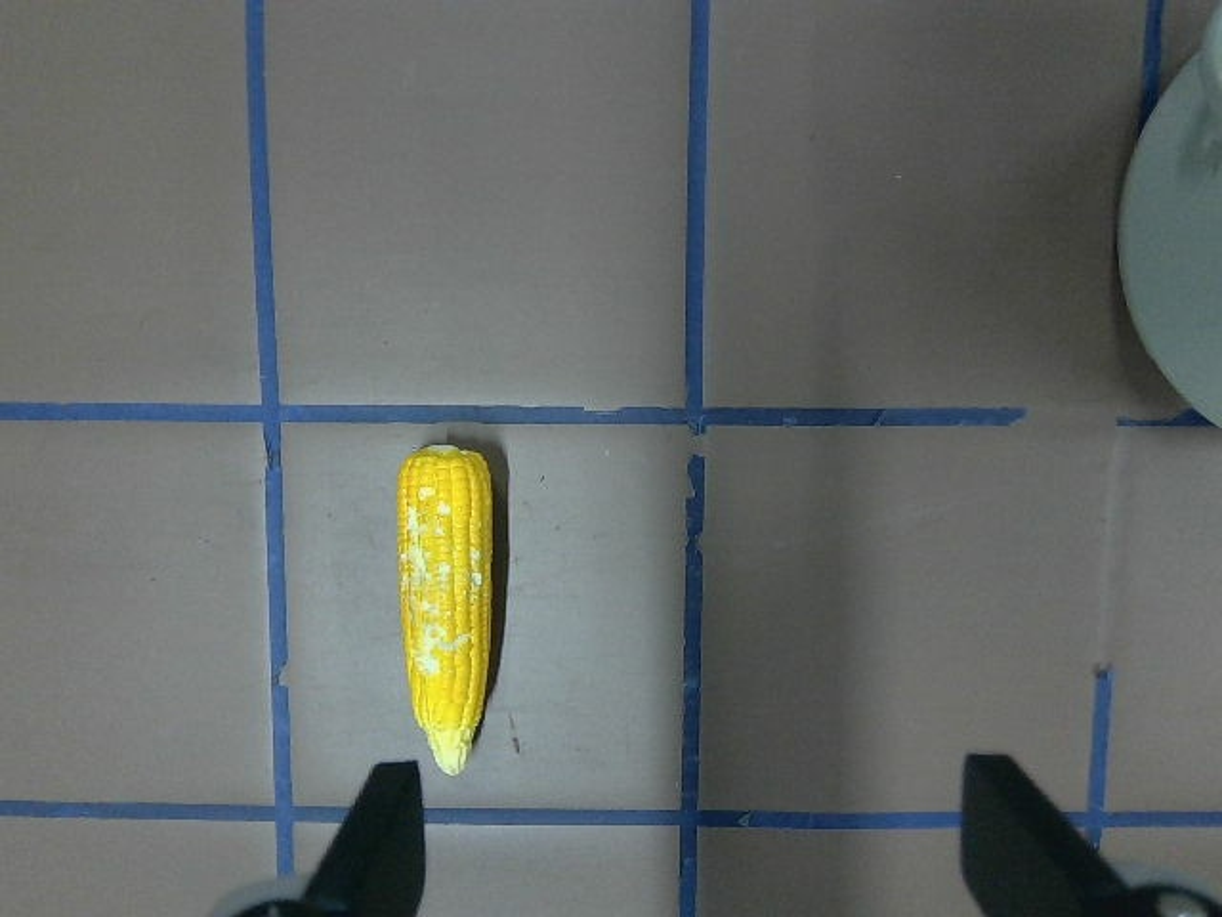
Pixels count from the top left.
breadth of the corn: 4.7 cm.
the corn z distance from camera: 46.1 cm.
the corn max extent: 18.8 cm.
